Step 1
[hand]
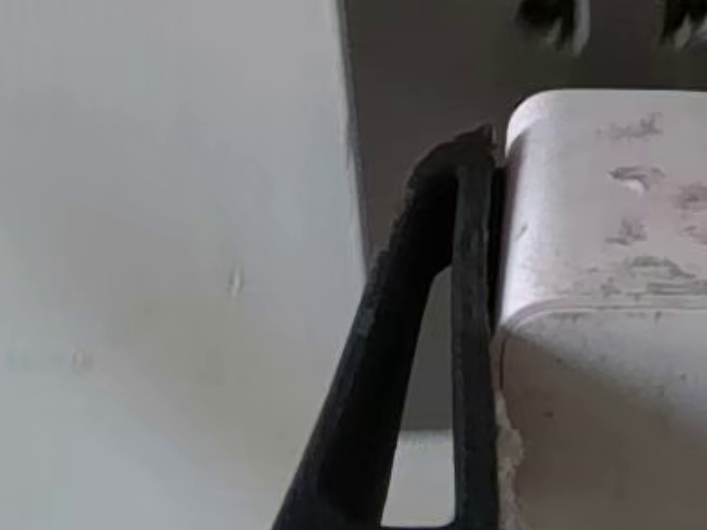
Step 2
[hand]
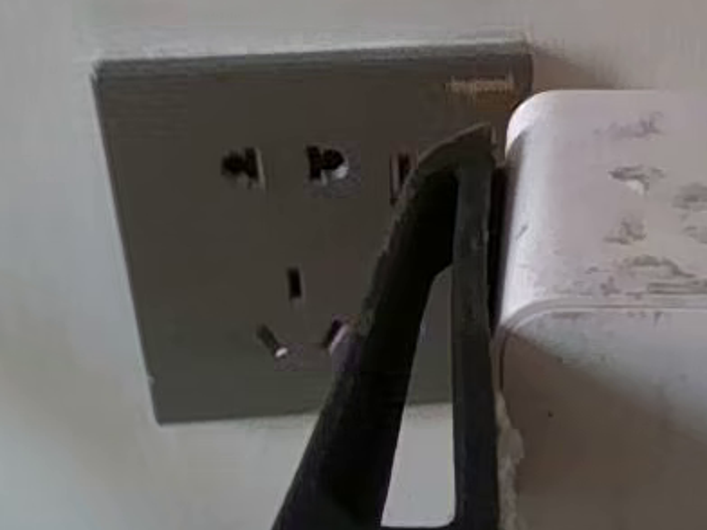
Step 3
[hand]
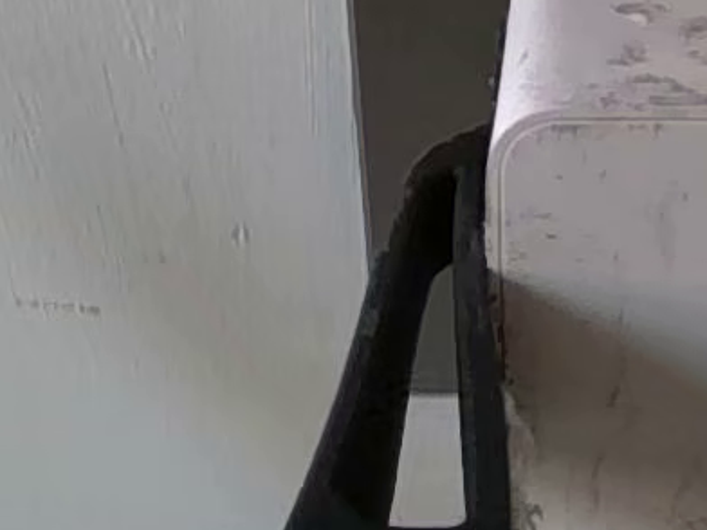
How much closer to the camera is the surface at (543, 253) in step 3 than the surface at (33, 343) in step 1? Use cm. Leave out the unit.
8.6
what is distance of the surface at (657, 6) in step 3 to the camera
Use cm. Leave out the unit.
10.4
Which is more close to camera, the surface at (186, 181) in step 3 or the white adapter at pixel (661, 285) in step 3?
white adapter at pixel (661, 285) in step 3
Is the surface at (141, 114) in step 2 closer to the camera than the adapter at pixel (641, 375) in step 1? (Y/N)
N
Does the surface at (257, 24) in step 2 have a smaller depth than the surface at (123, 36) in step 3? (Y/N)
N
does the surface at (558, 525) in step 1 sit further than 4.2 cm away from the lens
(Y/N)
Y
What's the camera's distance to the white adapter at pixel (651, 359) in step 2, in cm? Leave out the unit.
9.0
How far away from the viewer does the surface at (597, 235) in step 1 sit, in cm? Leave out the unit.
9.7
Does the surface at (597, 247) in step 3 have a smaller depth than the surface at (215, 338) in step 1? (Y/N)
Y
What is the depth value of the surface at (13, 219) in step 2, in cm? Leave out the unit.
25.9
